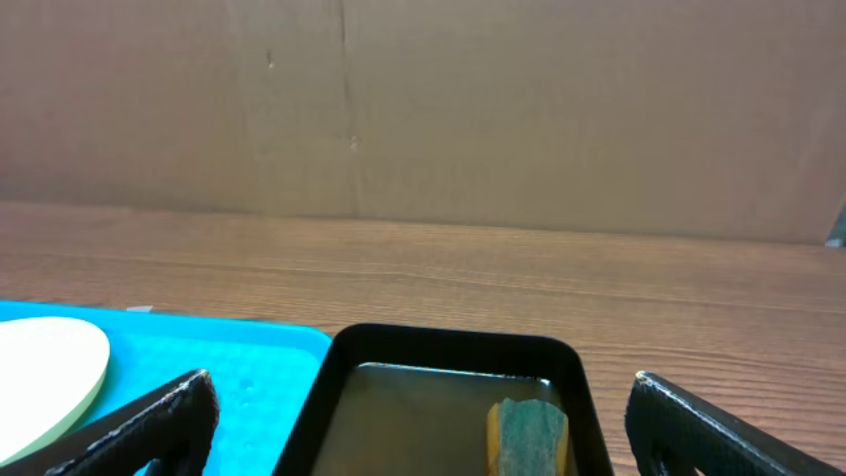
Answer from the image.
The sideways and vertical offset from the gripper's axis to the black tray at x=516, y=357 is 7.7 cm right and 16.1 cm down.
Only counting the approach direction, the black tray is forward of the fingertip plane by 20.2 cm.
